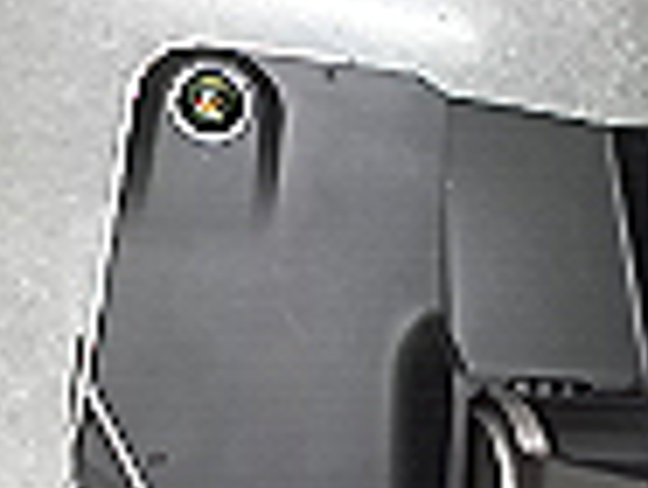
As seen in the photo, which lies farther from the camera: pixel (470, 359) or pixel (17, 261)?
pixel (17, 261)
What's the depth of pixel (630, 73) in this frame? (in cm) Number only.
86.6
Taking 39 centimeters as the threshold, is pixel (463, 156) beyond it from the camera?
Yep
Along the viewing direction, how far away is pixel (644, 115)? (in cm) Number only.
86.2
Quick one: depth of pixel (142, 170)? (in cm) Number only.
43.5
